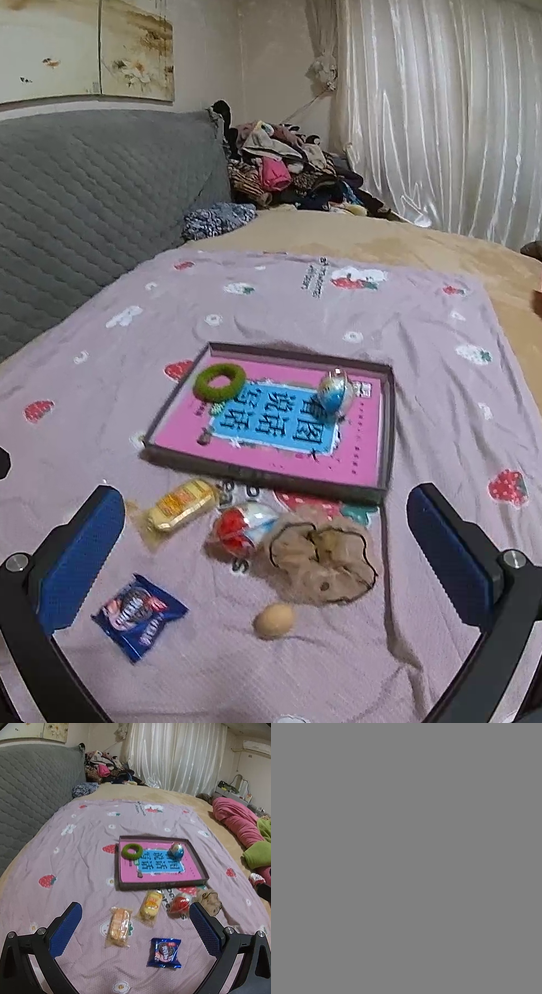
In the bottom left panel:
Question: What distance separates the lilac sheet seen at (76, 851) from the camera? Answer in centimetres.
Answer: 44.9

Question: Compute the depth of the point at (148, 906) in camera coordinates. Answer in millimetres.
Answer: 301

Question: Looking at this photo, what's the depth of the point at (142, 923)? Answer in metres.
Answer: 0.287

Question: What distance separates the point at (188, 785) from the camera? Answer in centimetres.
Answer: 234.5

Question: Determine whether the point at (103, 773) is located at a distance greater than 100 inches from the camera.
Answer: no

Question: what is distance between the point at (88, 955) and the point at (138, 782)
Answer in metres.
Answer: 2.289

